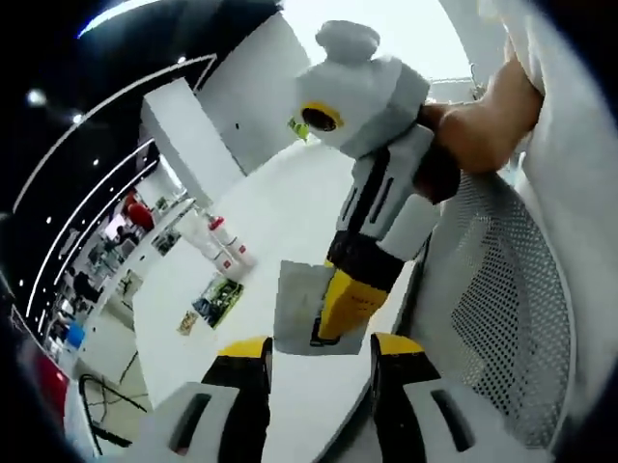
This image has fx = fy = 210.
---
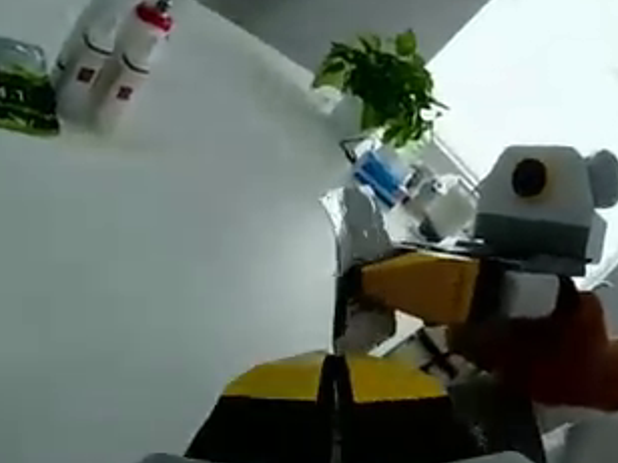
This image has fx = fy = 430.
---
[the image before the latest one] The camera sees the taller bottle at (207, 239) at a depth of 0.379 meters.
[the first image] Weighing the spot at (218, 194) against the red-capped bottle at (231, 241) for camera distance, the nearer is the red-capped bottle at (231, 241).
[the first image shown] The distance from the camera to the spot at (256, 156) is 3.095 meters.
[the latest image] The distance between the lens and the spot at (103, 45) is 0.329 meters.
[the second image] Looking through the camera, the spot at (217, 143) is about 0.584 meters away.
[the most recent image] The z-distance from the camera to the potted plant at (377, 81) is 1.127 meters.
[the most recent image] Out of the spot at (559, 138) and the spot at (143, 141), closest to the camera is the spot at (143, 141).
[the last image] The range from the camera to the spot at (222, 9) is 3.077 meters.
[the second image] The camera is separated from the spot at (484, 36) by 2.290 meters.
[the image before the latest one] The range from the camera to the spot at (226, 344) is 0.296 meters.
